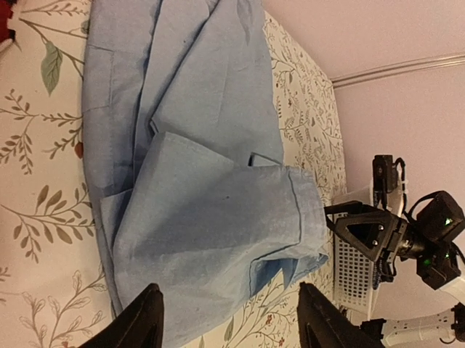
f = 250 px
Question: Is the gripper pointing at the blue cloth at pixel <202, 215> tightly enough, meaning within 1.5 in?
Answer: Yes.

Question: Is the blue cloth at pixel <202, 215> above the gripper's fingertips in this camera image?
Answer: Yes.

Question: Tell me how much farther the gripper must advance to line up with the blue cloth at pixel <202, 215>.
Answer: The gripper's remaining advance to be level with the blue cloth at pixel <202, 215> is 7.4 cm.

